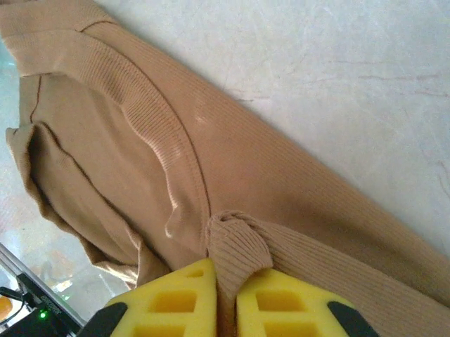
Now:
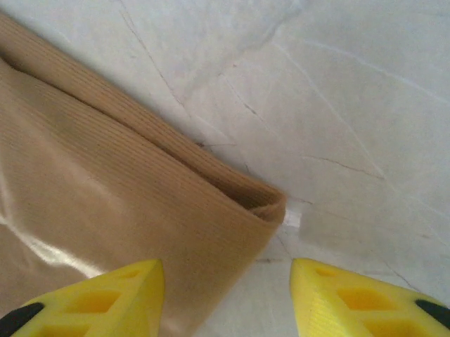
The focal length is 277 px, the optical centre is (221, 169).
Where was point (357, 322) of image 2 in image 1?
on the gripper
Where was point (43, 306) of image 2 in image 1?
on the gripper
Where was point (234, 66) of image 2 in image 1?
out of view
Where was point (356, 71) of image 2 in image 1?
out of view
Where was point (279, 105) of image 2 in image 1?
out of view
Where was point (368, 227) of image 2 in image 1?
out of view
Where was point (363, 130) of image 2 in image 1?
out of view
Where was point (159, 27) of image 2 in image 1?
out of view
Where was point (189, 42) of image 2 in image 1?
out of view
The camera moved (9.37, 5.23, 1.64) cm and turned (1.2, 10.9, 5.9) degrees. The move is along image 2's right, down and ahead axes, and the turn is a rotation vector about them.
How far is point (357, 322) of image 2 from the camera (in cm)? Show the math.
Same point in image 1: it moves with the camera, so can't triangulate
Depth by eye ≈ 5.5 cm
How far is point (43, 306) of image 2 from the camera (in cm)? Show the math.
Same point in image 1: it moves with the camera, so can't triangulate
Depth by eye ≈ 6.3 cm
